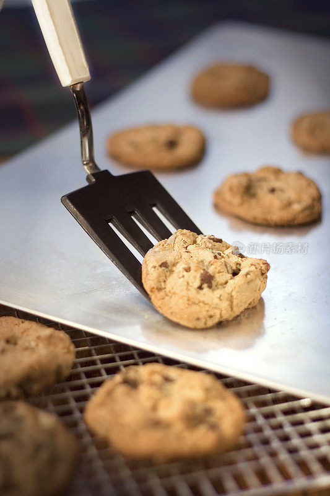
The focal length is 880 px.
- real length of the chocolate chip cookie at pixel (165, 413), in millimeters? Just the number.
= 76
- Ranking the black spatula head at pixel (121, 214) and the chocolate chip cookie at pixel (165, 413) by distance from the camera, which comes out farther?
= black spatula head
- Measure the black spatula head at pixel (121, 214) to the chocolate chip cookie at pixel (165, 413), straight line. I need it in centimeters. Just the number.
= 14
